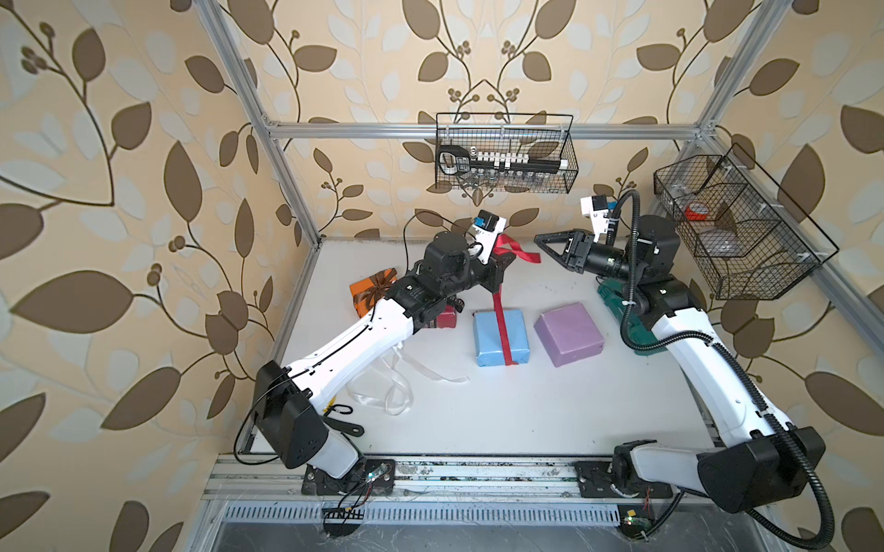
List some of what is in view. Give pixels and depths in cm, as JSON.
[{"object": "white satin ribbon", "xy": [398, 396], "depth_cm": 87.0}, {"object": "purple gift box", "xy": [568, 333], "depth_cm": 89.9}]
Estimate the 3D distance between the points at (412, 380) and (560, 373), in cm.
39.9
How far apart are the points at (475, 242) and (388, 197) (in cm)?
60.6
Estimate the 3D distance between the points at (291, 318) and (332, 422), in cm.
39.6
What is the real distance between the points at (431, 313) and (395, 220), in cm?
71.3
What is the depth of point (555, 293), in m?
1.075
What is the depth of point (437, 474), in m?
0.765
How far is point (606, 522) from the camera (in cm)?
70.4
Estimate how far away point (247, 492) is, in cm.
73.5
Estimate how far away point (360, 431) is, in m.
0.813
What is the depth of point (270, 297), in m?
1.010
